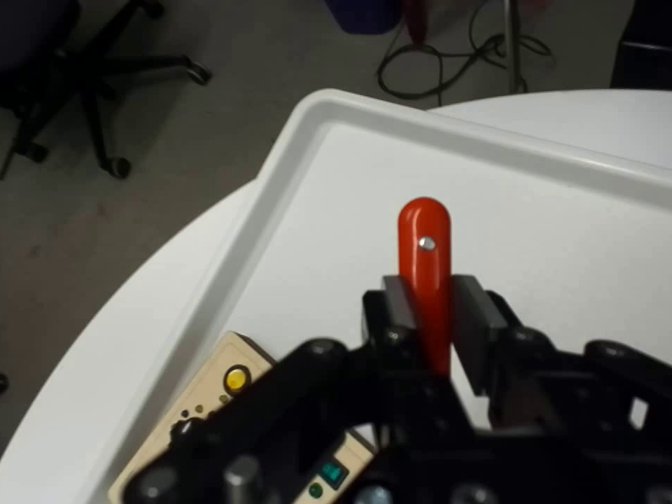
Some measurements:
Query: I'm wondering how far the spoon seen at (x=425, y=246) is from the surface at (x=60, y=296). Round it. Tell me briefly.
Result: Approximately 181 cm.
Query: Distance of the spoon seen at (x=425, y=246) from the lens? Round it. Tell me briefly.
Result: Roughly 16 cm.
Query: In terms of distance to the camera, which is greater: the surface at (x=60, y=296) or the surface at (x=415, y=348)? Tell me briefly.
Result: The surface at (x=60, y=296), I'd say.
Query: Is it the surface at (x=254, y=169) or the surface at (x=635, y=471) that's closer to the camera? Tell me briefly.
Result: The surface at (x=635, y=471) is nearer.
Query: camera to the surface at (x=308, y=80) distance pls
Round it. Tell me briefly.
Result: 170 cm or so.
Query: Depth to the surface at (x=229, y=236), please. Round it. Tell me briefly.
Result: About 42 cm from the camera.
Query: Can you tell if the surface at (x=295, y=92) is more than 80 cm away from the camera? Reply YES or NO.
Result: YES.
